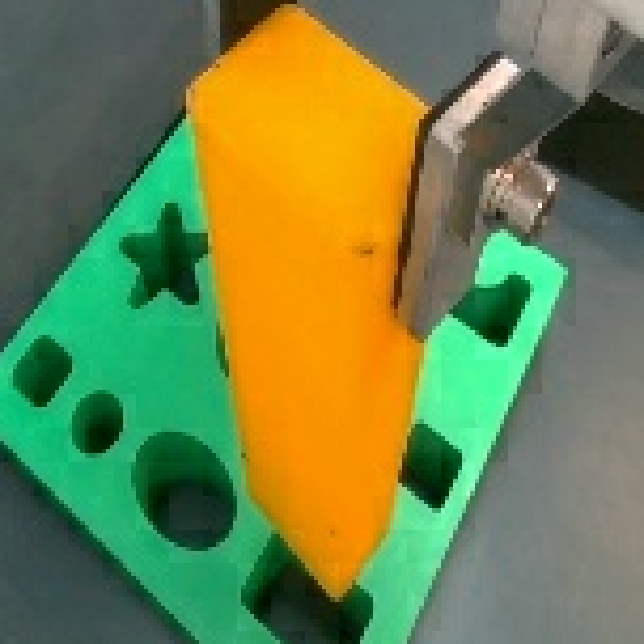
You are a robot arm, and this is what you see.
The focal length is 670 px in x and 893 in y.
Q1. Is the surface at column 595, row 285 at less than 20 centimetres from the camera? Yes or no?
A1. no

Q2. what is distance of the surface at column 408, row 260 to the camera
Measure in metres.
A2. 0.123 metres

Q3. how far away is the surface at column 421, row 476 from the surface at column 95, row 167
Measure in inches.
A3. 10.0 inches

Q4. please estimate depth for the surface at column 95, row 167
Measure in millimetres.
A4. 428 millimetres

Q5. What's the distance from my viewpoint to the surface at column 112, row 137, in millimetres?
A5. 435 millimetres

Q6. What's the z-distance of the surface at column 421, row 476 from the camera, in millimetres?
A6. 362 millimetres

